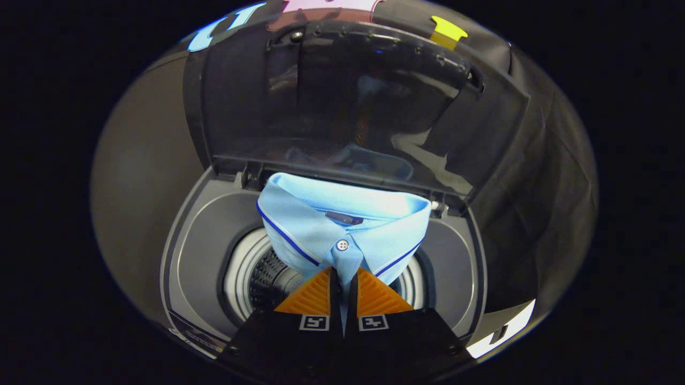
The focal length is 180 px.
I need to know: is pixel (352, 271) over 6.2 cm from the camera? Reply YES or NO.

YES

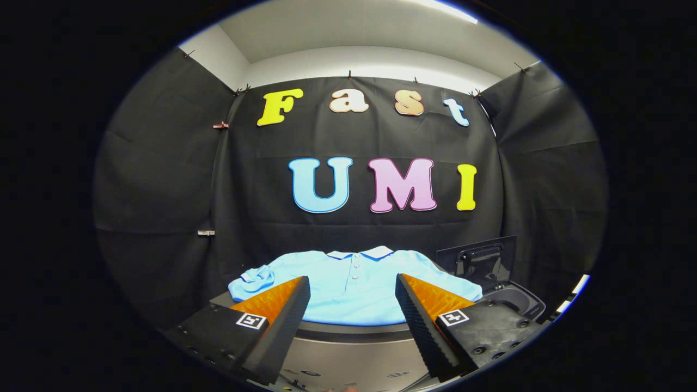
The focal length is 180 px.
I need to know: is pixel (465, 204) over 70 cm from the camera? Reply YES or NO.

YES

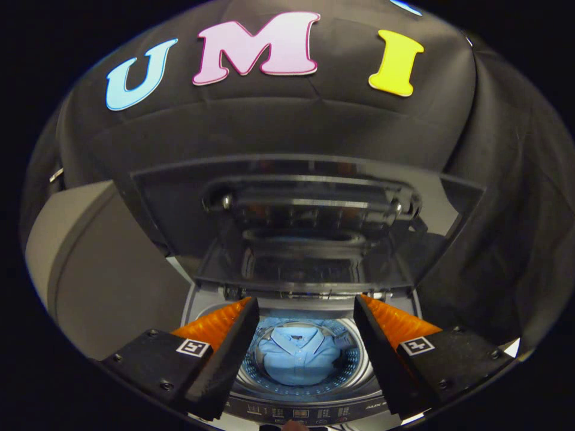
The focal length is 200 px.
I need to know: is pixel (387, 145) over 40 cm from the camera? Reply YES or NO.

YES

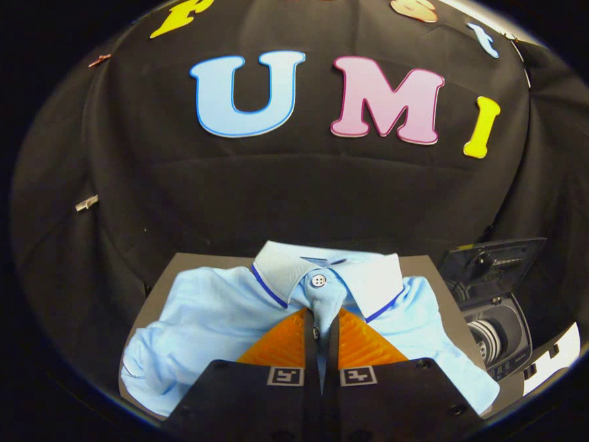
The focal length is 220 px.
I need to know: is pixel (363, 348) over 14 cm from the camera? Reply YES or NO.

NO

